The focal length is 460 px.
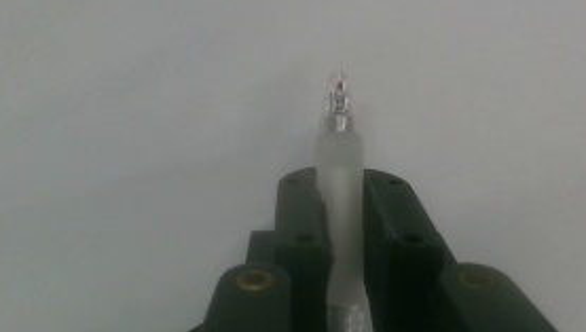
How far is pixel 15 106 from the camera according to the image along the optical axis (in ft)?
0.407

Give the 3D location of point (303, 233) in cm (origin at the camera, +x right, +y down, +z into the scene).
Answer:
(0.2, 1.2, 8.1)

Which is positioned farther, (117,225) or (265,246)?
(117,225)

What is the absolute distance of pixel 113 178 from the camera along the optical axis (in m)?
0.122

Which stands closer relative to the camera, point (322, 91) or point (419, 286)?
point (419, 286)

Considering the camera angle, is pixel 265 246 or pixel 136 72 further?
pixel 136 72

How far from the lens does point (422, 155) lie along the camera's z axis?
0.132 metres

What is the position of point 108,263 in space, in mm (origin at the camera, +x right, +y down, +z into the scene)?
(-47, 25, 116)

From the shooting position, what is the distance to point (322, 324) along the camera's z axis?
0.079m

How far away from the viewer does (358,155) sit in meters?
0.099

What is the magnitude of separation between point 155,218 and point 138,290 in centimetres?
1.9

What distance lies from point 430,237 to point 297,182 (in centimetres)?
3.2

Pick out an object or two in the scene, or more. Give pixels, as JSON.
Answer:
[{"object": "clear frosted pen", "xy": [341, 180]}]

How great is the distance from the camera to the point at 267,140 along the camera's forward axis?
128mm

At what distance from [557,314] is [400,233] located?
7.8 cm

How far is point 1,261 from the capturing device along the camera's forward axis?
11.4cm

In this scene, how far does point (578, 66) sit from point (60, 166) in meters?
0.157

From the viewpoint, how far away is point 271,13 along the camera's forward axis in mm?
139
